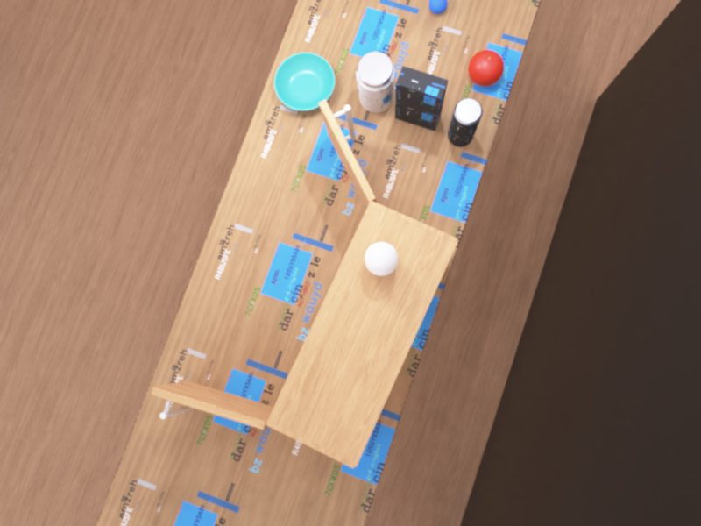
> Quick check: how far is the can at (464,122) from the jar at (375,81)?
About 18.7 centimetres
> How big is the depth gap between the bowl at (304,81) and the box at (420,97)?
About 16.9 centimetres
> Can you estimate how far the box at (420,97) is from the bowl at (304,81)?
About 29.7 centimetres
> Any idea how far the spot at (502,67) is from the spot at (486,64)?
About 3.7 centimetres
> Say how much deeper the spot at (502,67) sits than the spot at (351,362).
About 18.5 centimetres
